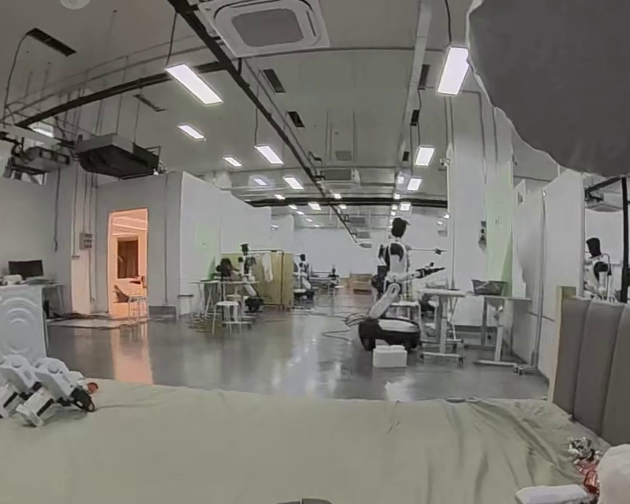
Prompt: In this picture, how far from the camera is the spot at pixel [517, 109]?
(A) 72 centimetres
(B) 113 centimetres
Response: B

Prompt: Tell me the distance from the viewpoint to the spot at pixel [299, 94].
(A) 777 centimetres
(B) 1259 centimetres
Response: A

Prompt: Give me the difference in range between the spot at pixel [268, 374] and the bed seen at [220, 466], the first being farther.
(A) 145 centimetres
(B) 482 centimetres
(C) 264 centimetres
(D) 79 centimetres
Response: C

Prompt: What depth does the camera see the spot at pixel [399, 316] at?
(A) 216 centimetres
(B) 445 centimetres
Response: B

Prompt: Need depth of the spot at pixel [399, 22] from the camera.
(A) 79 centimetres
(B) 151 centimetres
(C) 290 centimetres
(D) 558 centimetres
Response: D

Prompt: Could you estimate how far the spot at pixel [324, 38] is from the camera?
(A) 533 centimetres
(B) 358 centimetres
(C) 240 centimetres
(D) 793 centimetres
Response: B

